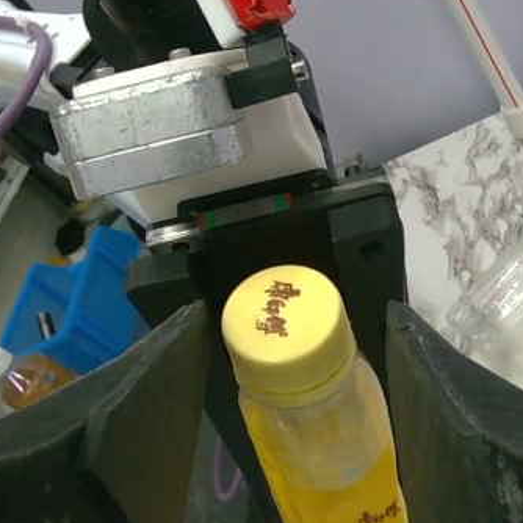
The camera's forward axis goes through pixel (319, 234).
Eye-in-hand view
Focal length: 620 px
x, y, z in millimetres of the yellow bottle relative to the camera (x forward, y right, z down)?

[146, -2, 39]

